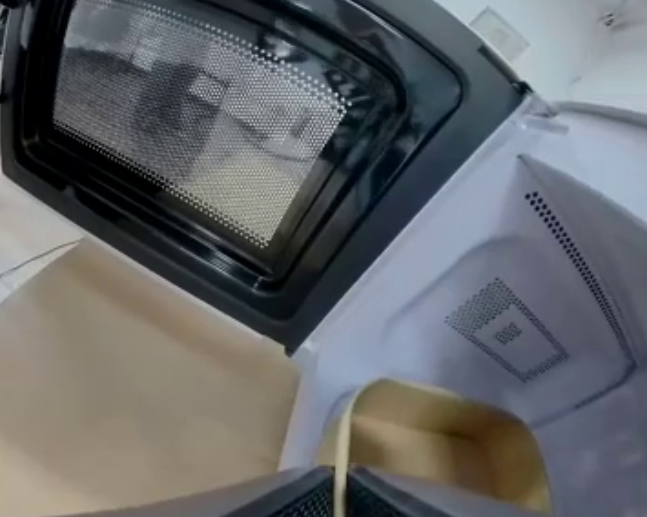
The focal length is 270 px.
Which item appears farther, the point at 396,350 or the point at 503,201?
the point at 396,350

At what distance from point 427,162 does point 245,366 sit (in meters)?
0.189

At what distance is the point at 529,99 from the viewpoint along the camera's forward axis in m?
0.108

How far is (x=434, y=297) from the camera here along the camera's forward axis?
18.4 cm

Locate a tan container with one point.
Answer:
(460,435)

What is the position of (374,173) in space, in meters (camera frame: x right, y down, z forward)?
(0.026, -0.045, 0.147)

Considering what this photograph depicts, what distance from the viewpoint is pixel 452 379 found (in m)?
0.209

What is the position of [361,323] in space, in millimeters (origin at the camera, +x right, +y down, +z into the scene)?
(26, 43, 179)

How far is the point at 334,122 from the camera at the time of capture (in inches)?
5.87

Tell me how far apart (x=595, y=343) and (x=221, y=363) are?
0.315 meters

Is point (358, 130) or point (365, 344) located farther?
point (365, 344)

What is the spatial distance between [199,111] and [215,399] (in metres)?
0.188

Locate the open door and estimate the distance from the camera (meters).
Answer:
[234,102], 0.154 meters

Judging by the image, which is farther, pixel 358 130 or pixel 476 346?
pixel 476 346

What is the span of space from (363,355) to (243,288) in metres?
0.103

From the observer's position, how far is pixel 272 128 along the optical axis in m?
0.158

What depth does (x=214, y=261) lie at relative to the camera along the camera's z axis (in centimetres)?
20.1

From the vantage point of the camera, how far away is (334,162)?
15.9cm

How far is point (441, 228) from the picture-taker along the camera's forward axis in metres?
0.141
